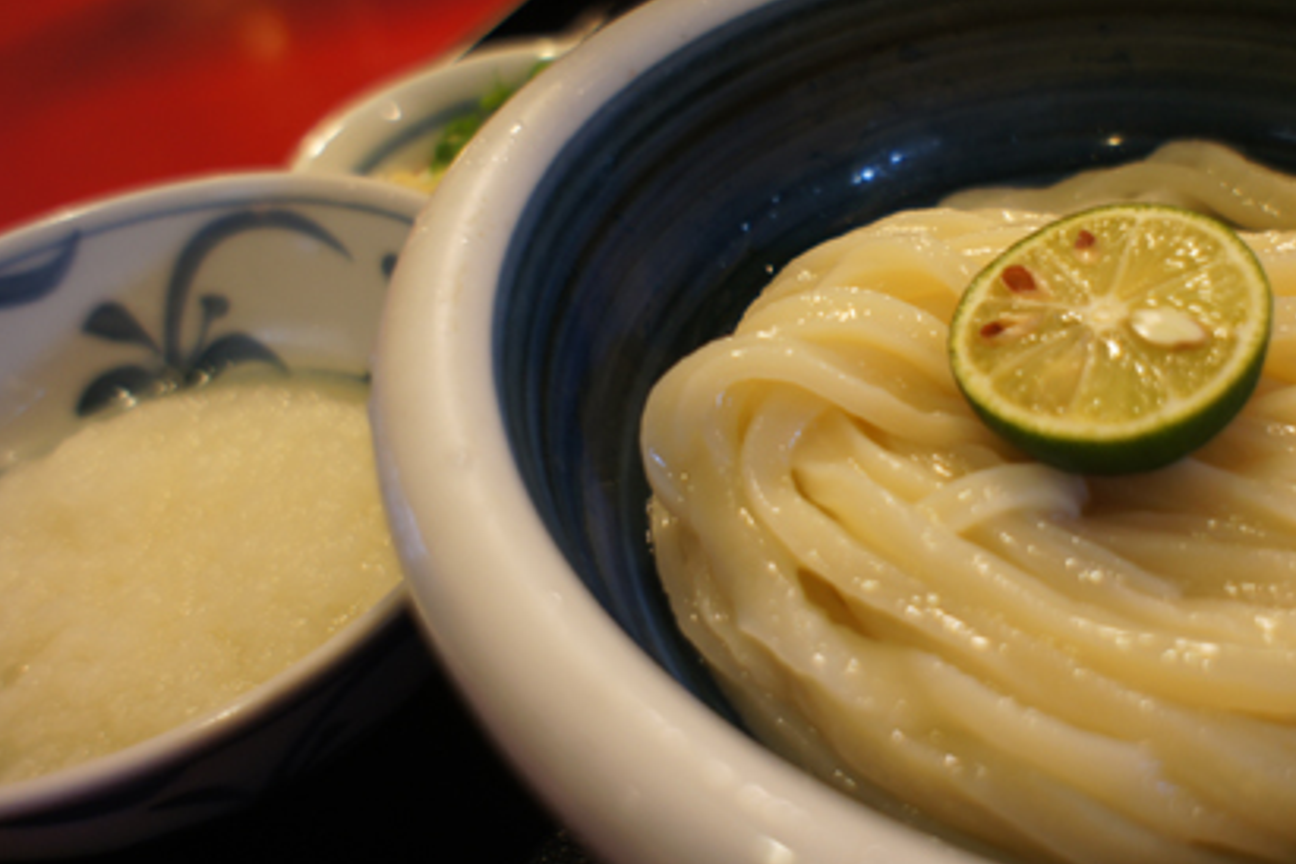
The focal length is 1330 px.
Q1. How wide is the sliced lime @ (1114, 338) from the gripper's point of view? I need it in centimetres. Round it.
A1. I'd put it at 4 centimetres.

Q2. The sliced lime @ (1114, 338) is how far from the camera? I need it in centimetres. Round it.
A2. The depth is 16 centimetres.

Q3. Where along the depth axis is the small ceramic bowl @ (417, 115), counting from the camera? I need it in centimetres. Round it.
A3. About 33 centimetres.

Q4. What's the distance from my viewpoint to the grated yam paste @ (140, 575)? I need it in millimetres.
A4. Around 203 millimetres.

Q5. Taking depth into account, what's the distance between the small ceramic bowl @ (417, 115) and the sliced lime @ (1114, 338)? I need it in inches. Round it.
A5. About 8 inches, straight-line.

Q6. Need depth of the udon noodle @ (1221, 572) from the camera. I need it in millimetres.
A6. It's 159 millimetres away.

